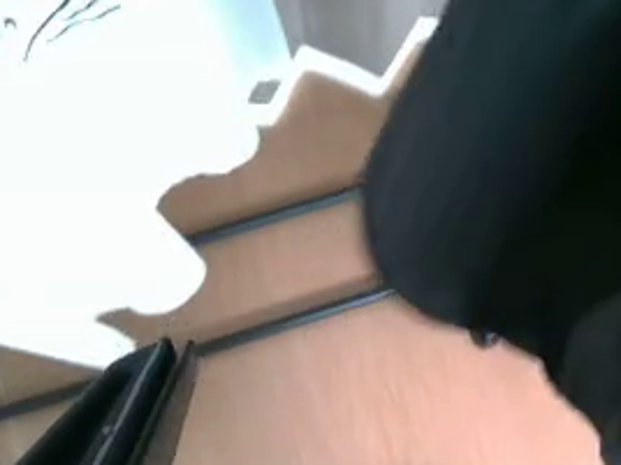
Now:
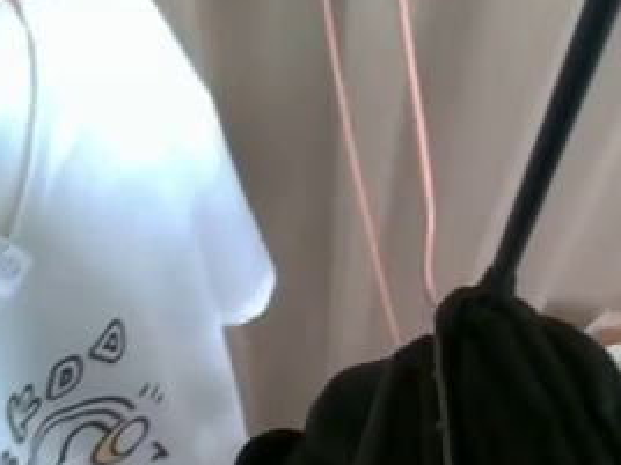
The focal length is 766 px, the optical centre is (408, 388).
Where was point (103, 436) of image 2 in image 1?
out of view
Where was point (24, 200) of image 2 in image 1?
out of view
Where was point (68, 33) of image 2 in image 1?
out of view
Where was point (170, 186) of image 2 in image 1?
out of view
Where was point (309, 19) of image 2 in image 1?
out of view
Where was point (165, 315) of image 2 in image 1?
out of view
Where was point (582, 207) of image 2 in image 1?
out of view
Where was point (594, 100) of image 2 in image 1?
out of view
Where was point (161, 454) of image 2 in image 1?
out of view
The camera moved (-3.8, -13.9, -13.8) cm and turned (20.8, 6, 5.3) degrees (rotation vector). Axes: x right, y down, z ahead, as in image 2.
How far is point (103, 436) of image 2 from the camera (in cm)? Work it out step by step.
Match in image 1: out of view, so can't triangulate
Depth by eye ~ 58.5 cm
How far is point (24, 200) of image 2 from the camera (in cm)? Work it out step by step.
Match in image 1: out of view, so can't triangulate
Depth by eye ~ 38.4 cm
